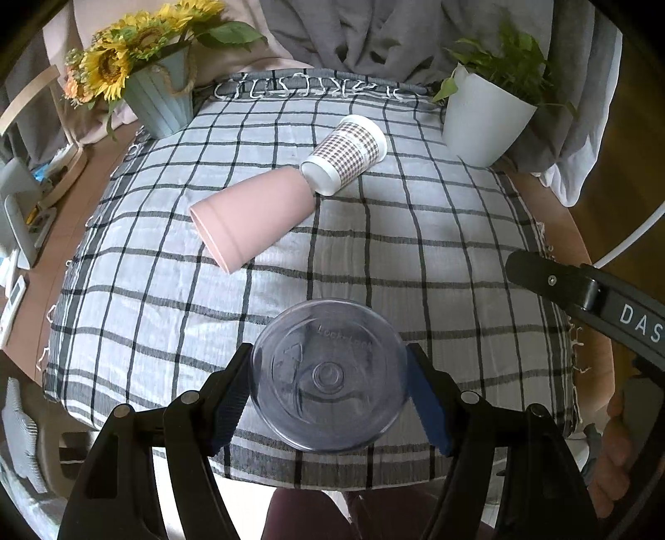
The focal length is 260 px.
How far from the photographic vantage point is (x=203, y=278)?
236 mm

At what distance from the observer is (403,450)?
7.06 inches

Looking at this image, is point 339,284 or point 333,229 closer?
point 339,284

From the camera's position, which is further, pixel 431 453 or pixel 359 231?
pixel 359 231

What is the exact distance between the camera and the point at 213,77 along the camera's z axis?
36.2 centimetres

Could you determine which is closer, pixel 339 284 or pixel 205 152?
pixel 339 284

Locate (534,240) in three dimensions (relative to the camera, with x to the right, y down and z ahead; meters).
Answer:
(0.303, -0.061, 0.283)

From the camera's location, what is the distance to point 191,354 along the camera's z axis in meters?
0.204

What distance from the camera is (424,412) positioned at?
0.078m

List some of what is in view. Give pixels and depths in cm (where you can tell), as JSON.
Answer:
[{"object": "clear cup", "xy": [330, 376]}, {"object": "pink cup", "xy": [253, 218], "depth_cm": 20.5}, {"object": "patterned paper cup", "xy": [344, 153], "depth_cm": 25.0}, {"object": "checked cloth", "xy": [415, 258], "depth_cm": 26.0}]

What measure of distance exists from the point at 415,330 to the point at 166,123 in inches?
19.99

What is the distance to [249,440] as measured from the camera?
0.581 feet

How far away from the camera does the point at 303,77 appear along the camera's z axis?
37.4 cm

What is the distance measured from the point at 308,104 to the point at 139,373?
48.7 centimetres

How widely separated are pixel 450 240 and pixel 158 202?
0.376 meters

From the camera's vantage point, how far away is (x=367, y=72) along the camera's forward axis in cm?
37.4

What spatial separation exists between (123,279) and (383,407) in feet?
0.991

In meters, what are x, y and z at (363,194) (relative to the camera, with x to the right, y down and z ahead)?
(0.040, -0.105, 0.293)
